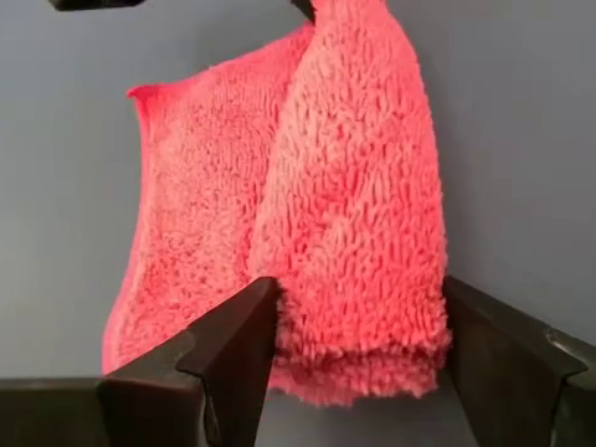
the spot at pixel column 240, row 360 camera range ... 2.9 inches
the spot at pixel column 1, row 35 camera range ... 12.7 inches
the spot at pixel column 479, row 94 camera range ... 5.4 inches
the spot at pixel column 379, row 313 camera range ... 3.8 inches
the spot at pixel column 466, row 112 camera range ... 5.4 inches
